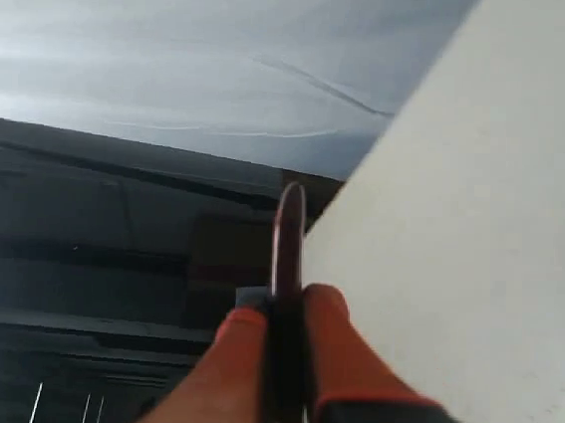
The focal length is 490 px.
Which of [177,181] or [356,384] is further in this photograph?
[177,181]

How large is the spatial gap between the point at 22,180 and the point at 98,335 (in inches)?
58.35

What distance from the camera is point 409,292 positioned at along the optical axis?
37.3cm

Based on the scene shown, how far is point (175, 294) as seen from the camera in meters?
2.254

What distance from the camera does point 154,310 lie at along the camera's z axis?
8.185 feet

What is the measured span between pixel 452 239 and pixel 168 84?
417 millimetres

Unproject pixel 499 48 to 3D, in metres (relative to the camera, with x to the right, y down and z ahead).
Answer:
(0.128, -0.096, 0.288)

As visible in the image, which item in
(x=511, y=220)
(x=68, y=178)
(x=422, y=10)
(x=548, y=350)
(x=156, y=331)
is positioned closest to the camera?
(x=548, y=350)

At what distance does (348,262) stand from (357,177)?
93mm

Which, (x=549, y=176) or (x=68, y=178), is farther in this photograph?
(x=68, y=178)

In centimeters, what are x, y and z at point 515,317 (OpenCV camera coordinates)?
(11.7, 5.4, 25.2)

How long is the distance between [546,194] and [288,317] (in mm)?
188

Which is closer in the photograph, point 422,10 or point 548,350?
point 548,350

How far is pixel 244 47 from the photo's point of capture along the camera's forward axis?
1.774 feet

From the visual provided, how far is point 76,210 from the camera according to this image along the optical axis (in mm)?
1685

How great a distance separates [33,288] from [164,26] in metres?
2.142

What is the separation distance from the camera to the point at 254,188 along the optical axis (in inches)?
38.29

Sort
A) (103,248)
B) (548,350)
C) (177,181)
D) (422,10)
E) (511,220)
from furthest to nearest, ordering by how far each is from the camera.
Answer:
(103,248) > (177,181) > (422,10) > (511,220) > (548,350)

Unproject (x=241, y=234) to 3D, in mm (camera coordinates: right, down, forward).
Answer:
(-133, 75, 1603)

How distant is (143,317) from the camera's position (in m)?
2.630

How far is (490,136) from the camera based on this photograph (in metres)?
0.290

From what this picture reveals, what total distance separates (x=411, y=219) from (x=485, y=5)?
159 mm

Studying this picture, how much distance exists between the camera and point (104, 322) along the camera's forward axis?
2.788 m
